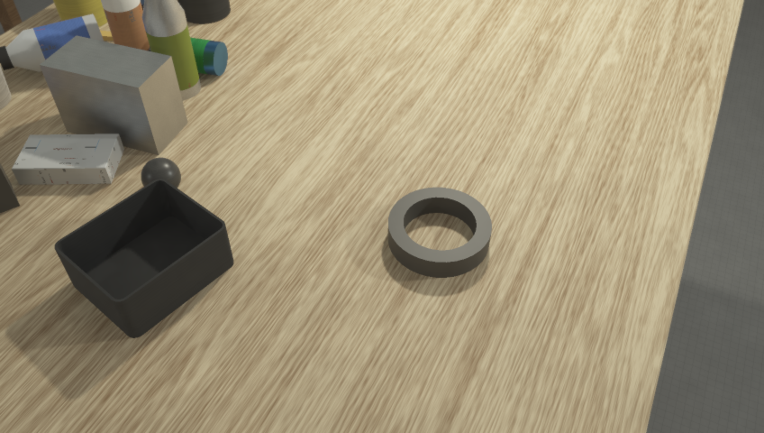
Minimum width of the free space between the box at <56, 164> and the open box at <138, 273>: 0.091 meters
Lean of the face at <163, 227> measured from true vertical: 90 degrees
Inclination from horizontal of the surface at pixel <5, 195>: 90 degrees
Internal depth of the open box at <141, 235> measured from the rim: 0.053 meters
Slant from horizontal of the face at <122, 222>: 90 degrees
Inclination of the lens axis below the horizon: 46 degrees
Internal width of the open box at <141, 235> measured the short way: 0.103 meters
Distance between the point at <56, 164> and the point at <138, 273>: 0.186 meters
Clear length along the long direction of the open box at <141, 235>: 0.122 meters
